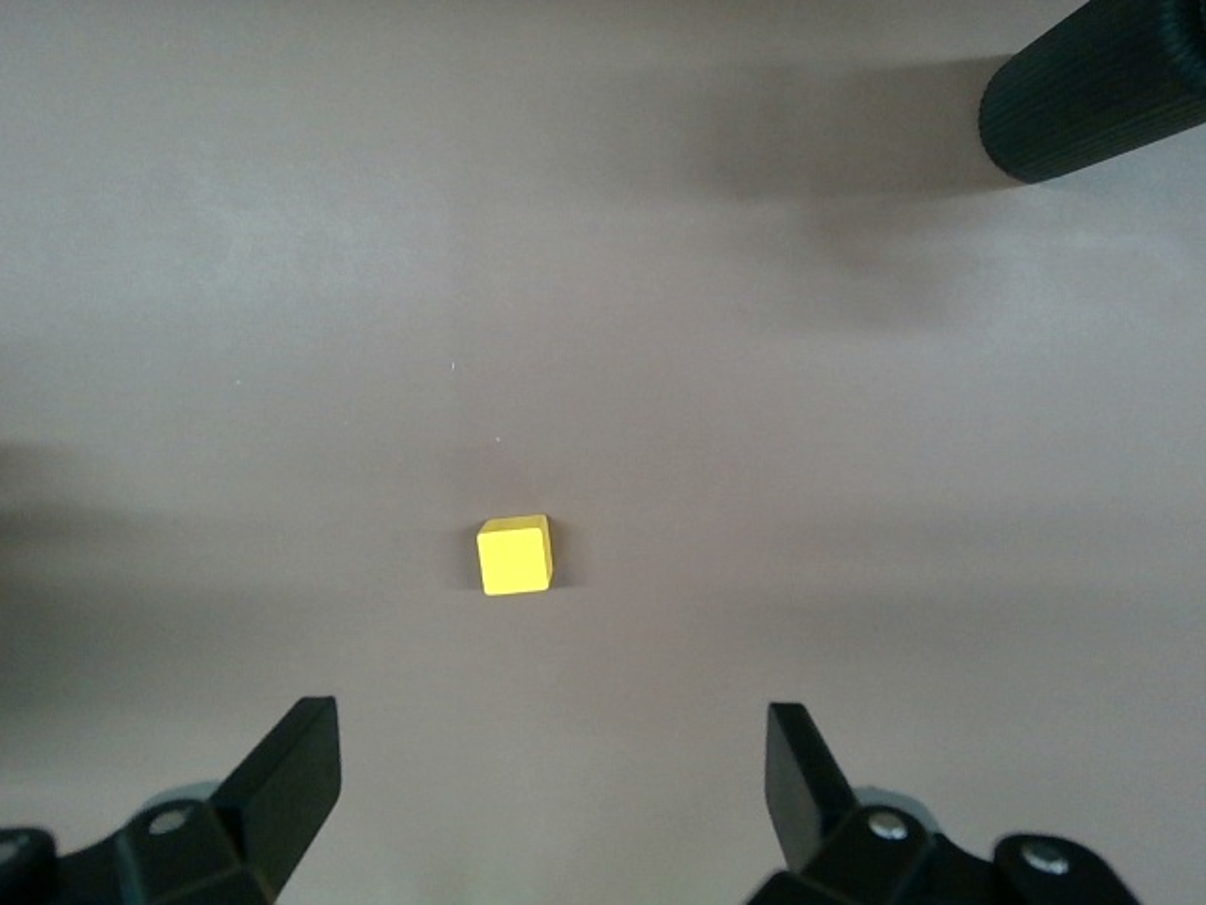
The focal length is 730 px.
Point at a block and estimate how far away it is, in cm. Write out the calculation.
Pixel: (515, 559)
Opposite edges: (511, 516), (520, 593)
Apparent size = sqrt((520 - 511)**2 + (593 - 516)**2) = 78 px
Actual size ~ 6.1 cm
Distance = focal length * actual size / apparent size = 730 * 6.1 / 78 = 57.1 cm
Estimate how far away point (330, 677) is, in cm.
61.8
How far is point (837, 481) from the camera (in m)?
0.587
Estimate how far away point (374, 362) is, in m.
0.576
